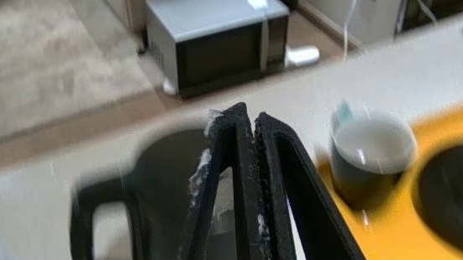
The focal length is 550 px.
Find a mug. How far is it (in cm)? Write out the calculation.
Location: (374, 143)
Edge pixels: (371, 208), (375, 113)
Apparent size = sqrt((375 - 371)**2 + (208 - 113)**2) = 95 px
True size ~ 11.0 cm
Depth = focal length * true size / apparent size = 550 * 11.0 / 95 = 63.7 cm
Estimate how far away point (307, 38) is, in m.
2.430
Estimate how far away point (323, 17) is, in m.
2.416
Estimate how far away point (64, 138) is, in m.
2.002
